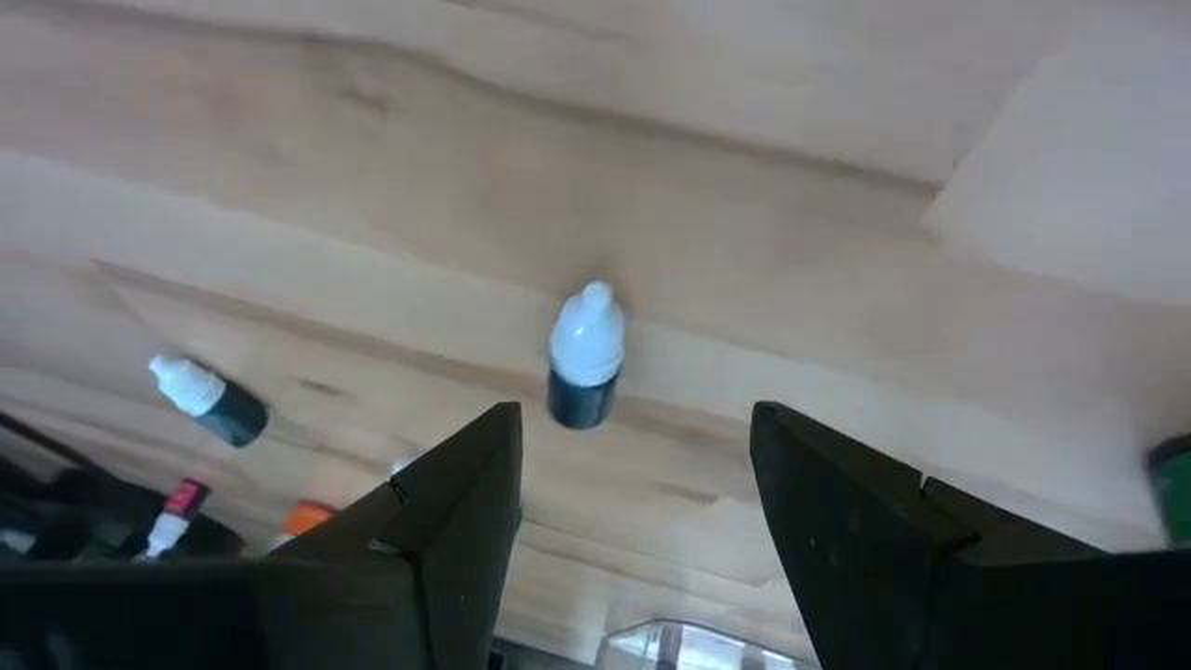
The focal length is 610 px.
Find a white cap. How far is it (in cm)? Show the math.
Position in the image: (588, 326)
Endpoints: (551, 334), (624, 334)
Size in the image = 624 - 551 = 73 px
Real size ≈ 1.7 cm
Depth = focal length · real size / size in the image = 610 · 1.7 / 73 = 14.2 cm
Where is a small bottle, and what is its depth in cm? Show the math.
Position in the image: (213, 399)
Endpoints: (151, 359), (261, 432)
Size in the image = √((261 - 151)² + (432 - 359)²) = 132 px
Real size ≈ 4.9 cm
Depth = focal length · real size / size in the image = 610 · 4.9 / 132 = 22.6 cm
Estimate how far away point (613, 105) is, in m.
0.106
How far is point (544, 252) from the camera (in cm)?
13.9
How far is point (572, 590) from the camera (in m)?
0.373
